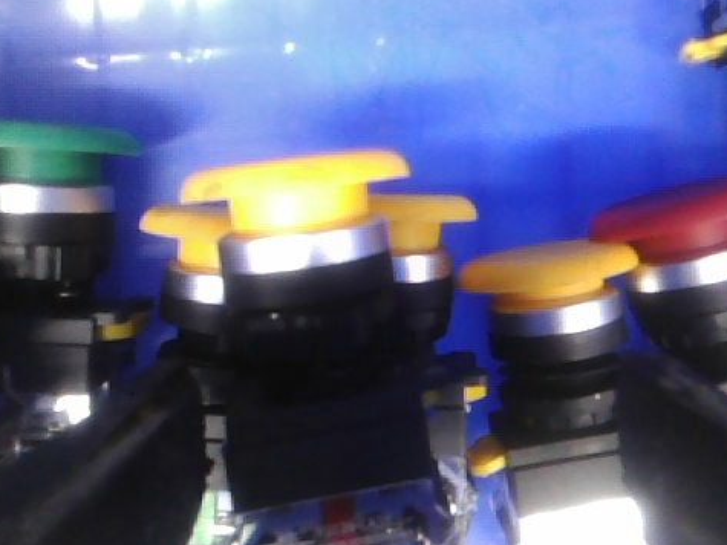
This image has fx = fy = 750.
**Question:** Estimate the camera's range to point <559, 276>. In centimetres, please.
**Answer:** 14.5 centimetres

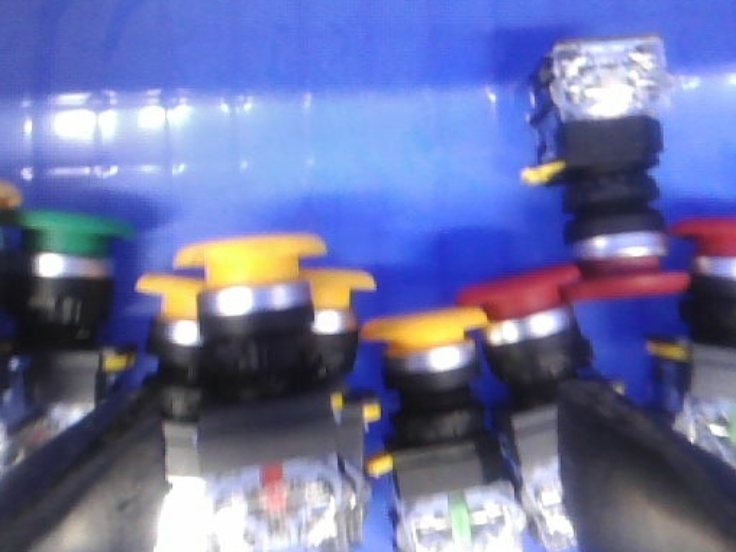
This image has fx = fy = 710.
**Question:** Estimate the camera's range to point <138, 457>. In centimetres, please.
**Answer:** 9.6 centimetres

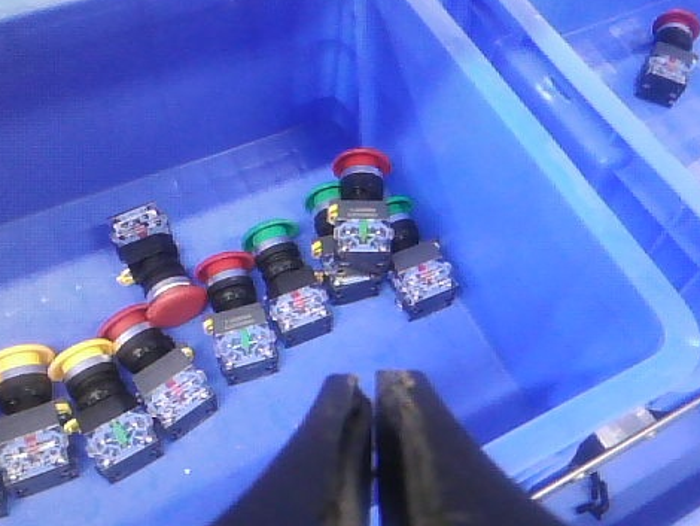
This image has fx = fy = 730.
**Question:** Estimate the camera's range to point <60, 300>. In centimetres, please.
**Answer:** 47.4 centimetres

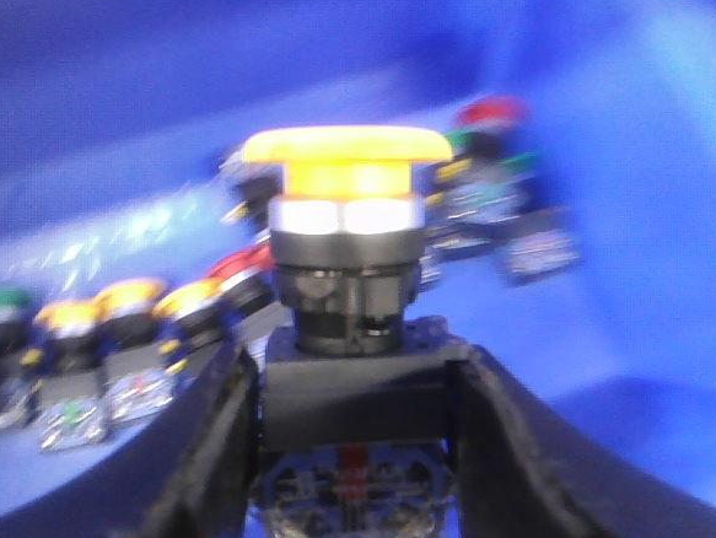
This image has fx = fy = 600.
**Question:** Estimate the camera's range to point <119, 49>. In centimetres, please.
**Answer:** 32.3 centimetres

